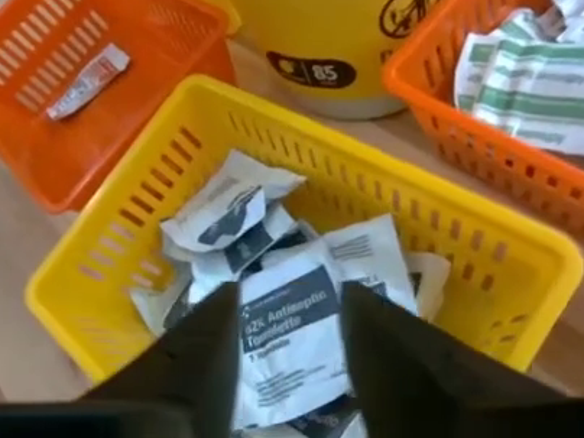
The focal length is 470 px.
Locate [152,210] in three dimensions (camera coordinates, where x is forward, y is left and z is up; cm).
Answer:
(19.9, 6.1, 0.4)

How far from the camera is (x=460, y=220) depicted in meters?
0.147

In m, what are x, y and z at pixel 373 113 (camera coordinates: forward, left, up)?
(0.217, -0.036, 0.048)

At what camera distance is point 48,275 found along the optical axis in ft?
0.569

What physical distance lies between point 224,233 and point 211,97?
5.6 cm

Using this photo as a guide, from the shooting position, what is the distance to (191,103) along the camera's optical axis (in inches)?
7.50

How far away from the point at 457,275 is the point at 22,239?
238 millimetres

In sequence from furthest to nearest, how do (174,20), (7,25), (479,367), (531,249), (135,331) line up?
(7,25) → (174,20) → (135,331) → (531,249) → (479,367)

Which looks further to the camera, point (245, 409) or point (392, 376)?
point (245, 409)

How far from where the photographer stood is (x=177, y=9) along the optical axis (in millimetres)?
222

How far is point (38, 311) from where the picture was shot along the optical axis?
168 millimetres

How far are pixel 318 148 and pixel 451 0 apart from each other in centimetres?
6.7

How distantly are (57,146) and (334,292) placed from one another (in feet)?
0.678

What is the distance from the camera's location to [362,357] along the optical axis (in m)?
0.090

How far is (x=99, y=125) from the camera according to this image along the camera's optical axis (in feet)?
0.906

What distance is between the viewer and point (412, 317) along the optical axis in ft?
0.283

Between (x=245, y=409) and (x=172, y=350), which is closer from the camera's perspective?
(x=172, y=350)
